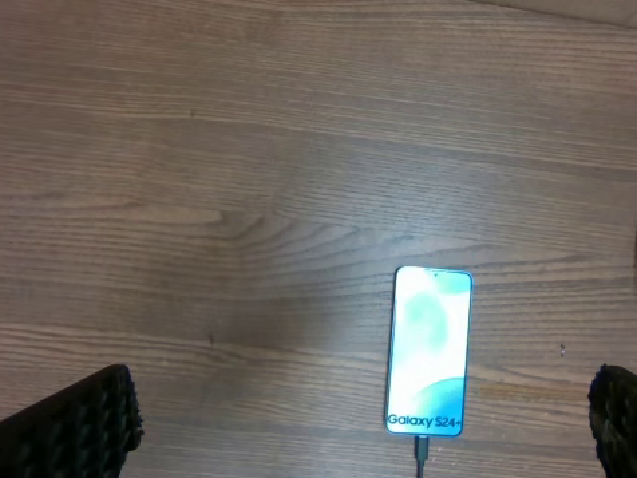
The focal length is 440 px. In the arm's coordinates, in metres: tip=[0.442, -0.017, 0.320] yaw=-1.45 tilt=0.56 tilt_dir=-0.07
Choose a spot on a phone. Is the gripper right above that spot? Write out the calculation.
Phone: at (427, 364)
Spot straight below the gripper: (311, 305)
Error right in the image ≈ 0.112 m
Error up in the image ≈ -0.057 m
Image right, in the arm's axes = (cos(yaw), sin(yaw)) = (cos(-1.45), sin(-1.45)) = (0.121, -0.993)
Image up, in the arm's axes = (-sin(yaw), cos(yaw)) = (0.993, 0.121)
Move = error right × image right + error up × image up = 0.112 × (0.121, -0.993) + (-0.057) × (0.993, 0.121) = (-0.043, -0.118) m
Target = tip + move = (0.442, -0.017) + (-0.043, -0.118) = (0.399, -0.135) m
Distance to move = √((-0.043)² + (-0.118)²) = 0.126 m
Lined up (within 0.02 m)? 0.126 ≥ 0.02, so no
